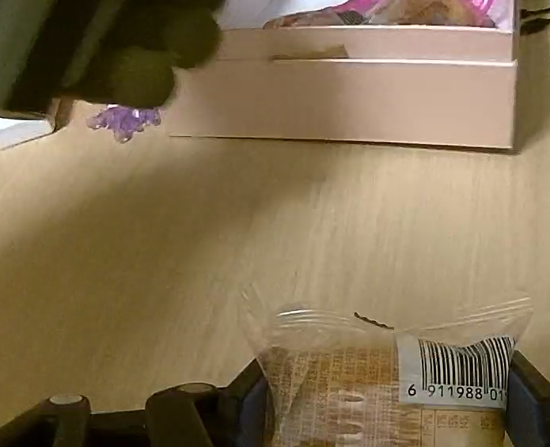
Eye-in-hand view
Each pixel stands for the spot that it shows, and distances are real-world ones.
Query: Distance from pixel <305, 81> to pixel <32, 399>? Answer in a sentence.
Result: From pixel <32, 399> to pixel <305, 81> it is 20 cm.
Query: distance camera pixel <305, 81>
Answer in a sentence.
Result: Pixel <305, 81> sits 30 cm from the camera.
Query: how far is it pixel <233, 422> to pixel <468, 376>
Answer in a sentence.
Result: Going straight from pixel <233, 422> to pixel <468, 376> covers 5 cm.
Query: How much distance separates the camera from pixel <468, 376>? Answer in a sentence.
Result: The range from the camera to pixel <468, 376> is 12 cm.
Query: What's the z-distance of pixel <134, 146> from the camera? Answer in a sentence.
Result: In this image, the depth of pixel <134, 146> is roughly 36 cm.
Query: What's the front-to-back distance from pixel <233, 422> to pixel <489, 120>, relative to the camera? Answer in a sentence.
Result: The depth offset of pixel <489, 120> relative to pixel <233, 422> is 18 cm.
